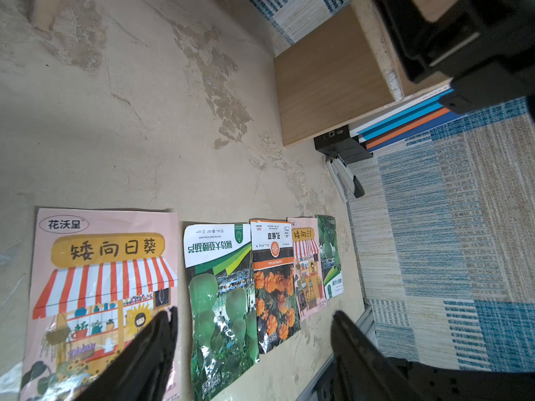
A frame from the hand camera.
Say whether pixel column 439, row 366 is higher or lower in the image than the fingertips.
Lower.
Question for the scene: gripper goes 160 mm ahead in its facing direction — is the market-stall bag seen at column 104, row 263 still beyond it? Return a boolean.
False
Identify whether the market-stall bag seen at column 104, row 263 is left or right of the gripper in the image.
Left.
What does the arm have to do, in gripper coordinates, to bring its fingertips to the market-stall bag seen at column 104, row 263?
127 mm left / 48 mm down / 84 mm forward.
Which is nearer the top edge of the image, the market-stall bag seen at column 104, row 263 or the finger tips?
The market-stall bag seen at column 104, row 263.
